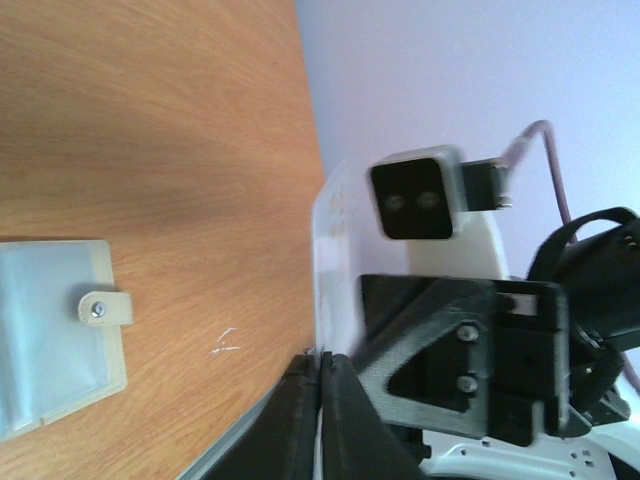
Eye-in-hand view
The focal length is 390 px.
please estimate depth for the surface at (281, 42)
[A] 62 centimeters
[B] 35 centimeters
[A] 62 centimeters
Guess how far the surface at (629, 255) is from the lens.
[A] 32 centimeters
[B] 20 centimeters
[B] 20 centimeters
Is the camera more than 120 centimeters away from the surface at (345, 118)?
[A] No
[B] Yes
[A] No
